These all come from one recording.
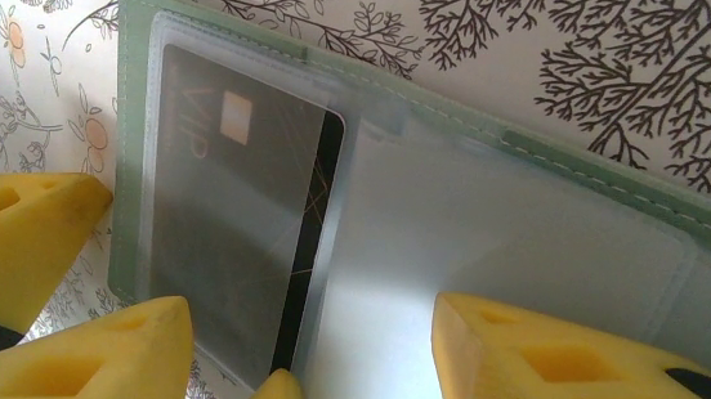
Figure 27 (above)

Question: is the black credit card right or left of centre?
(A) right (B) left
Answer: B

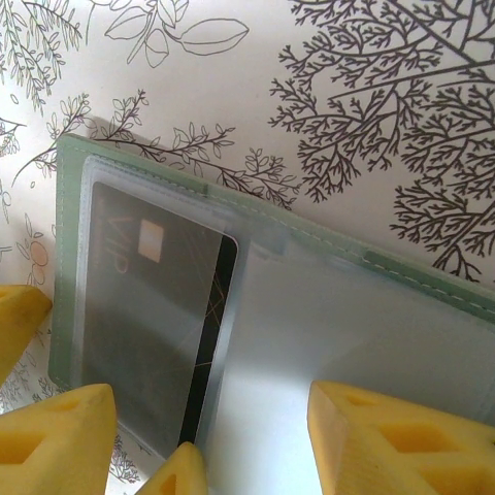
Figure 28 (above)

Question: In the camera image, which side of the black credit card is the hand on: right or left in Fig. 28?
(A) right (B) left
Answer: A

